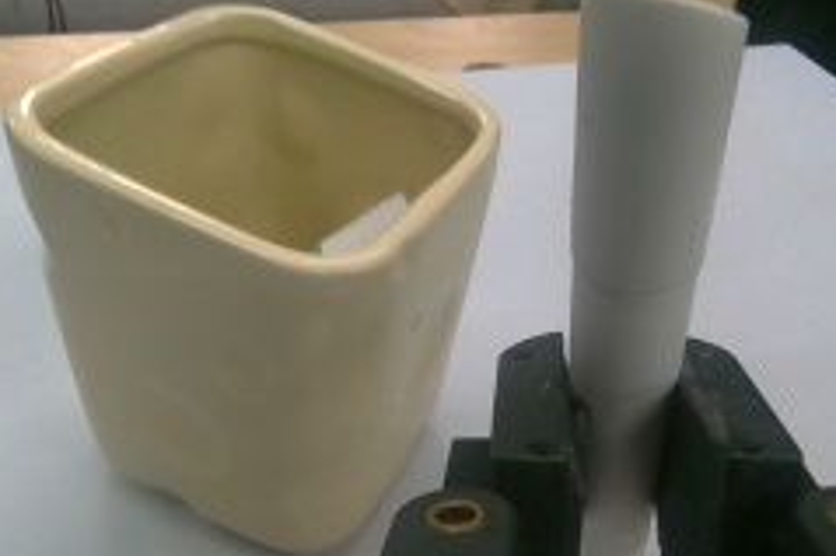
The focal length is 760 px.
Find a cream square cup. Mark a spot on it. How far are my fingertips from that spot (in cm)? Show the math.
Where the fingertips would meet: at (599, 402), depth ≈ 11.2 cm
Cream square cup: at (218, 138), depth ≈ 20.3 cm
Ahead = object depth − fingertip depth = 20.3 − 11.2 = 9.1 cm
Right of the fingertips ≈ -9.4 cm
Down from the fingertips ≈ -6.9 cm
Straight-line distance = √(ahead² + right² + down²) = √(9.1² + (-9.4)² + (-6.9)²) = 14.8 cm
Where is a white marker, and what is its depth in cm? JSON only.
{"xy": [662, 40], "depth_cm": 7.0}
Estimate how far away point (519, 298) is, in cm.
31.2
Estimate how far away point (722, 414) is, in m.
0.09
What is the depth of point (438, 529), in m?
0.07
